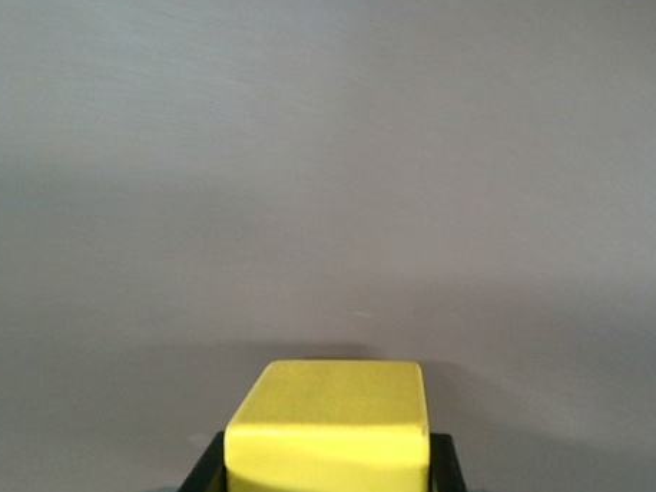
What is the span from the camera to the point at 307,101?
0.196 metres

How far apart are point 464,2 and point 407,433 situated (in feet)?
0.460

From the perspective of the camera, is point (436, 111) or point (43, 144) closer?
point (436, 111)

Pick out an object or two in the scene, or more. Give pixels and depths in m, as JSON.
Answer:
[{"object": "block", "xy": [327, 484], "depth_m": 0.133}]

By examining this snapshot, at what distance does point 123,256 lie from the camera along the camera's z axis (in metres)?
0.211

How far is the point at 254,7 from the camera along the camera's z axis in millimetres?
195

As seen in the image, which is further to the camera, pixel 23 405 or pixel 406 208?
pixel 23 405

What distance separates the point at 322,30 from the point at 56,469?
0.197 m

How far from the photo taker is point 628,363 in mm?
189

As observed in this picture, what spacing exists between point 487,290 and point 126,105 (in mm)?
145

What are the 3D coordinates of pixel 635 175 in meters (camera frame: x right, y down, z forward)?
(0.105, -0.024, 0.182)

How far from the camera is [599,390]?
0.627ft

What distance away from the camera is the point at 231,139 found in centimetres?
20.1

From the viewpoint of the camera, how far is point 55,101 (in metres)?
0.209

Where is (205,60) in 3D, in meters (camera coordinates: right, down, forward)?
(-0.042, -0.065, 0.199)

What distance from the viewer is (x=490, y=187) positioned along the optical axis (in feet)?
0.621

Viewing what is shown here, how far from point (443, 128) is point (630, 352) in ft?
0.341

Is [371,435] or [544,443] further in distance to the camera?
[544,443]
